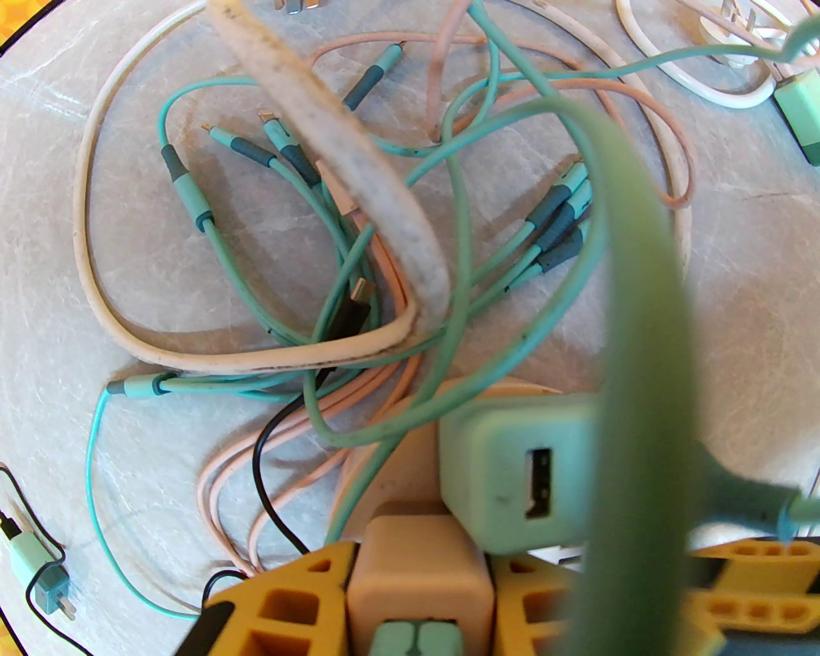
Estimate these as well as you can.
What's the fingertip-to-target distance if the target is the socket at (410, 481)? 17 mm
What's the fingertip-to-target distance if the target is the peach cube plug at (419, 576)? 30 mm
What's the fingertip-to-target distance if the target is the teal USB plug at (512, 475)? 42 mm
